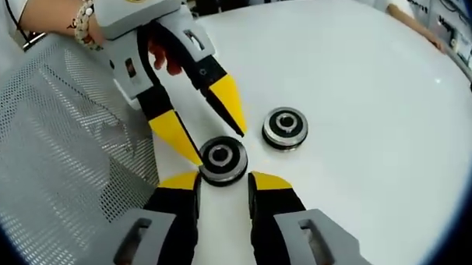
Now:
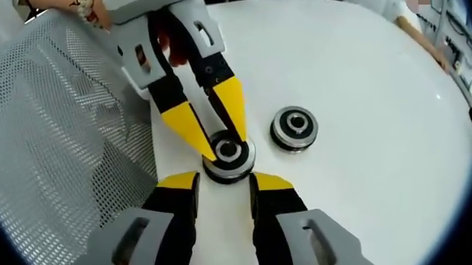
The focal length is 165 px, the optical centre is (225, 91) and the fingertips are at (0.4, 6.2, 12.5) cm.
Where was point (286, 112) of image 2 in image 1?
[275, 114]
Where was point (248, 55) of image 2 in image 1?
[240, 62]
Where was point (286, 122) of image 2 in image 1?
[275, 123]
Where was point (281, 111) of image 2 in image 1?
[270, 113]
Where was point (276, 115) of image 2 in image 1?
[266, 117]
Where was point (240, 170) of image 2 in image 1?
[233, 173]
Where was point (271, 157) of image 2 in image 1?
[264, 157]
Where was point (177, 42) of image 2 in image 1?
[171, 52]
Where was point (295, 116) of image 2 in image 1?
[284, 116]
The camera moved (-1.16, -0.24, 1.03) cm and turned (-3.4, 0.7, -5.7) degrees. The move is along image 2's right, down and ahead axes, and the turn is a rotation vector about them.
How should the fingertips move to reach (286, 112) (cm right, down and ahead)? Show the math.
Match in image 1: (275, 114)
Lens distortion: too large to triangulate
Depth by eye ≈ 14.4 cm
Right of the camera ≈ 5.6 cm
Down from the camera ≈ 2.0 cm
From the fingertips = (right, down, depth) − fingertips = (5.6, 2.0, 14.4) − (0.4, 6.2, 12.5) = (5.2, -4.2, 1.9) cm
Is that point where the fingertips would close? no
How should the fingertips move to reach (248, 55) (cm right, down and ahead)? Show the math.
Match in image 1: (240, 62)
Lens distortion: small
Without the rotation = (240, 62) rotated by (3.4, -0.7, 5.7) degrees = (241, 53)
Disparity in x = 241 − 248 = -7 px, too small to triangulate
Depth by eye ≈ 25.1 cm
Right of the camera ≈ 3.7 cm
Down from the camera ≈ -5.5 cm
From the fingertips = (right, down, depth) − fingertips = (3.7, -5.5, 25.1) − (0.4, 6.2, 12.5) = (3.3, -11.7, 12.6) cm
Is that point where the fingertips would close? no
